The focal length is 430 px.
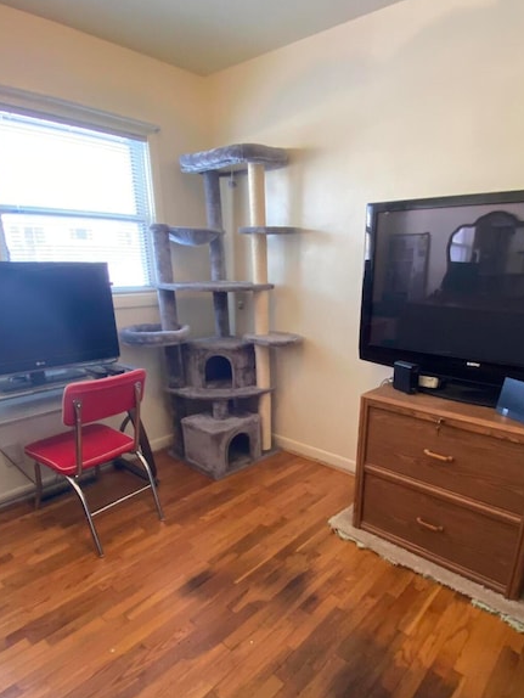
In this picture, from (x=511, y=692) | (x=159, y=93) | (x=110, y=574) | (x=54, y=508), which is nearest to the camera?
(x=511, y=692)

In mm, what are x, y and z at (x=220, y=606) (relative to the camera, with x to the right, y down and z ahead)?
(-165, 1049, 1611)

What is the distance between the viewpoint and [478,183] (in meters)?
2.01

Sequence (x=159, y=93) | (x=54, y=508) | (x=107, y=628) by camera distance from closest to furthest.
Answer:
(x=107, y=628) → (x=54, y=508) → (x=159, y=93)

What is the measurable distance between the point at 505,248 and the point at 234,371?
1.71m

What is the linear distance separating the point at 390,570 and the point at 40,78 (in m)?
2.98

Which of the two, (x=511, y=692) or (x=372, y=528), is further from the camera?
(x=372, y=528)

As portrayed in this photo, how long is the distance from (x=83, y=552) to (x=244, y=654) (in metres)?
1.01

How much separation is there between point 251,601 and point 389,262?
1.63 metres

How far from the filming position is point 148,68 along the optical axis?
114 inches

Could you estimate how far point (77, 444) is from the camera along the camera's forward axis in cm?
193

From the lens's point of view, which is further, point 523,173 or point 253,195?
point 253,195

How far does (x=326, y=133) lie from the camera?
256 cm

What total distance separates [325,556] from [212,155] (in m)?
2.32

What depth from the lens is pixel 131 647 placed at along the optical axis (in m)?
1.45

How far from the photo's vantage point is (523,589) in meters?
1.55

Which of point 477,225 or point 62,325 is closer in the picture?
point 477,225

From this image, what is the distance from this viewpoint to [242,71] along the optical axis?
9.71 feet

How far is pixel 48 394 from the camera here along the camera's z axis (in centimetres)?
222

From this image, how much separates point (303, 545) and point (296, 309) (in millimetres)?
1505

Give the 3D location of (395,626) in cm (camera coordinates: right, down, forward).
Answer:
(51, 107, 145)

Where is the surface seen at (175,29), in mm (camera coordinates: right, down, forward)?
(-426, -1624, 2543)

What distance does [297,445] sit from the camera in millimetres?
2987
